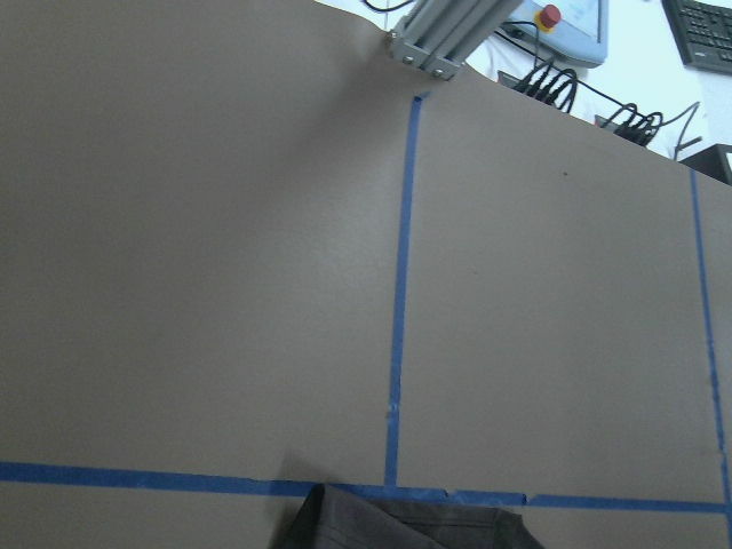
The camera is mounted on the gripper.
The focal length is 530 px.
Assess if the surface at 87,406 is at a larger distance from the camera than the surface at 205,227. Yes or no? no
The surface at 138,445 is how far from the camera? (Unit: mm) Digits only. 320
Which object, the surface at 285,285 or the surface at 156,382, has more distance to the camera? surface at 285,285
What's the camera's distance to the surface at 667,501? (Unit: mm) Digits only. 501
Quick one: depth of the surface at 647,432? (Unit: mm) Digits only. 513
